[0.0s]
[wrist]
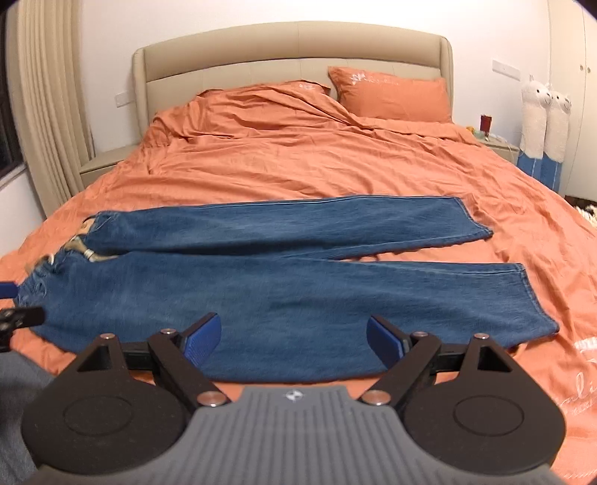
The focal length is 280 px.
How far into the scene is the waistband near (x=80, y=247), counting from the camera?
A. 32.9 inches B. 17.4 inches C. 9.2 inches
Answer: B.
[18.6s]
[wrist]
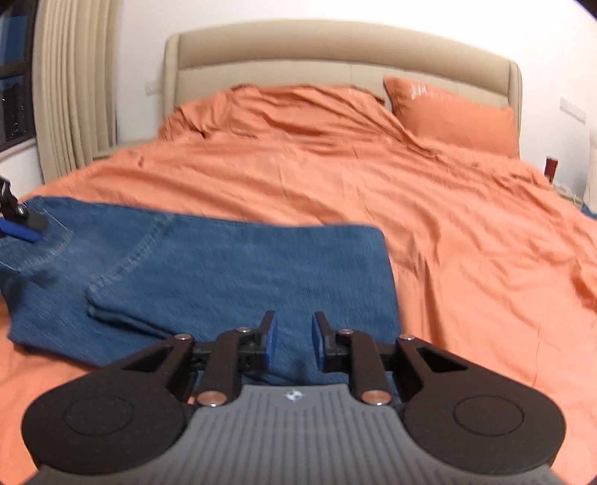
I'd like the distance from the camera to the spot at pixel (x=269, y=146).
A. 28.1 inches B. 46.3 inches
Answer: A.
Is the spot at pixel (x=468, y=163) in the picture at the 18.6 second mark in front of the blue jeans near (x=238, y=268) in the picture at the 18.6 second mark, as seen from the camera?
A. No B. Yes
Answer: A.
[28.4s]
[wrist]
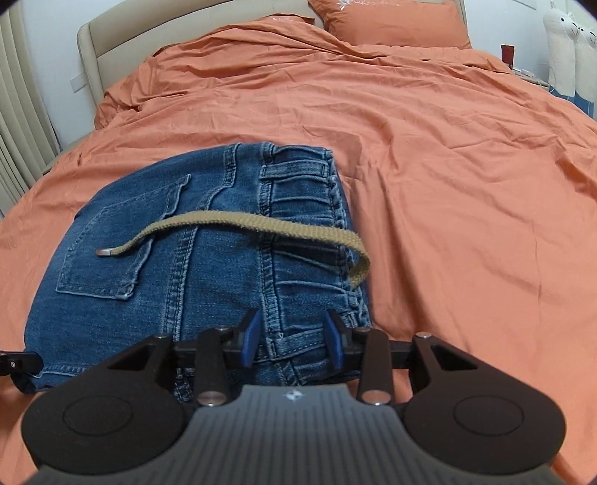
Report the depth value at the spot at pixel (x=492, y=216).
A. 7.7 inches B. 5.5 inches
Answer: A.
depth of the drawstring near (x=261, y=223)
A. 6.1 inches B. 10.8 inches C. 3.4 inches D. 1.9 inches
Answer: A.
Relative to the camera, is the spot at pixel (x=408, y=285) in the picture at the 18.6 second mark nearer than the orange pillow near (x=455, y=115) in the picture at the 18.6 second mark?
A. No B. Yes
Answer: B.
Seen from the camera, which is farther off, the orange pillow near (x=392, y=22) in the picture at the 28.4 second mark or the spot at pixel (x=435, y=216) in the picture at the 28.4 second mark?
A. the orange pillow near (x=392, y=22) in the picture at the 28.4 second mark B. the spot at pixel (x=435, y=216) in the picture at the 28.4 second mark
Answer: A.
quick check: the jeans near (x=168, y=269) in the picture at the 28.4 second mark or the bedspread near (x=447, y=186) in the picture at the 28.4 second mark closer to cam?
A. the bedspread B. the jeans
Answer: B.
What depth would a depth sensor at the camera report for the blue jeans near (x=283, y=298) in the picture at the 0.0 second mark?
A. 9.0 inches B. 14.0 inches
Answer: B.
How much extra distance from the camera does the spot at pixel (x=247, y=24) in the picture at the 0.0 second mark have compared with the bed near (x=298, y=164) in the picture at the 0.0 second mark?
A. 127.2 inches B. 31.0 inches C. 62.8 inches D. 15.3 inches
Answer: D.
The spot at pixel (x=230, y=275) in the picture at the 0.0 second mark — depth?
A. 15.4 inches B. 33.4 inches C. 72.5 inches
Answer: A.
